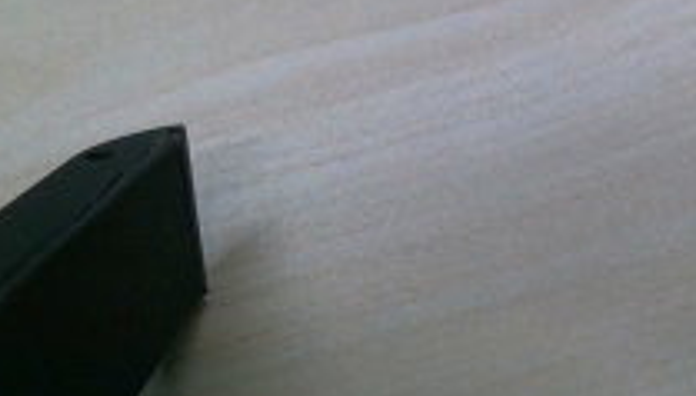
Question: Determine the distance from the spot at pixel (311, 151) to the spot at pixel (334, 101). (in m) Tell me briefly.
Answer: 0.009 meters

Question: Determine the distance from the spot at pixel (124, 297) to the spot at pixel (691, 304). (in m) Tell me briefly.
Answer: 0.071 meters

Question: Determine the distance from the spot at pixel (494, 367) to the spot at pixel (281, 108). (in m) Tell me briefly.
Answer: 0.051 meters

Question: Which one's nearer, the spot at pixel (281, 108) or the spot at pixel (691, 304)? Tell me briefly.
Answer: The spot at pixel (691, 304) is closer.

